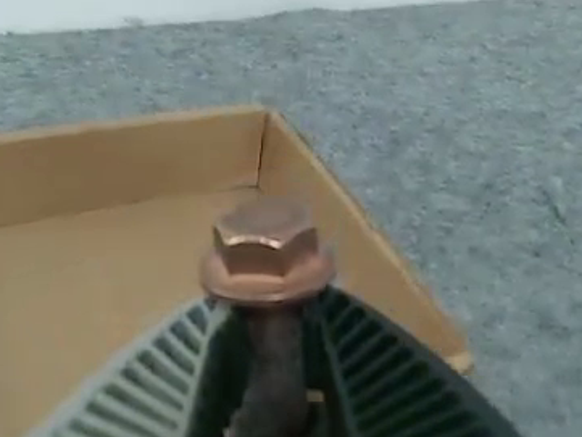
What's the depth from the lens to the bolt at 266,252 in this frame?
115 mm.
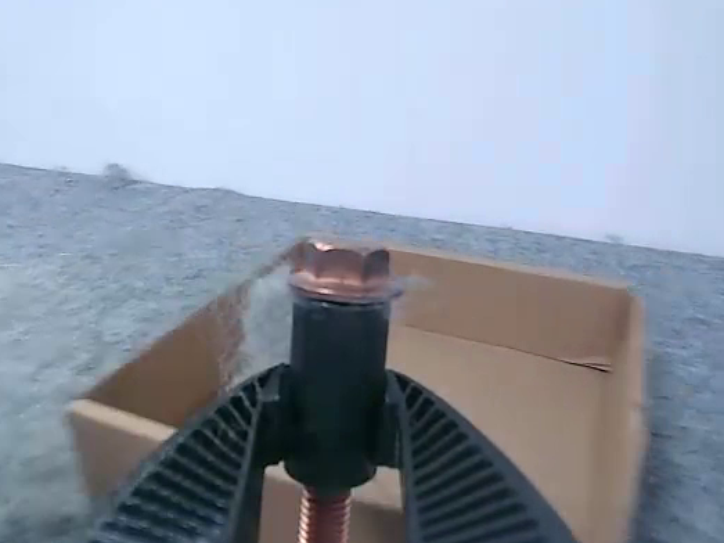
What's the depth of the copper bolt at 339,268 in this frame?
108 mm.
